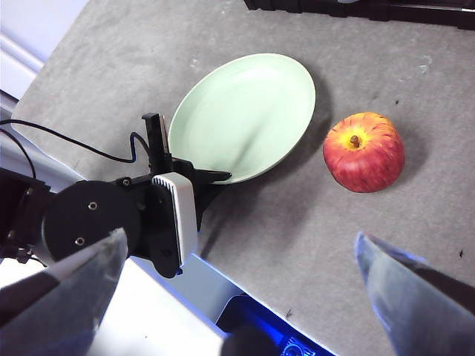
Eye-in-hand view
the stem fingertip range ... 0.21 metres.
